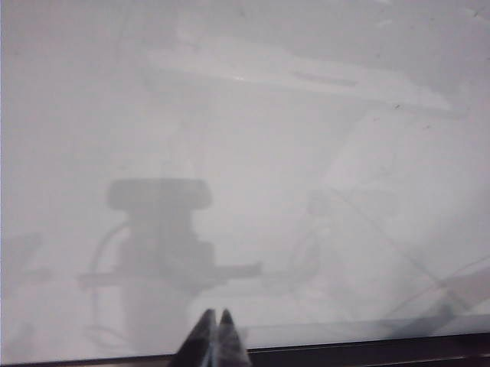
distance, fingertips to the whiteboard at x=272, y=160 (centimeters): 15.2
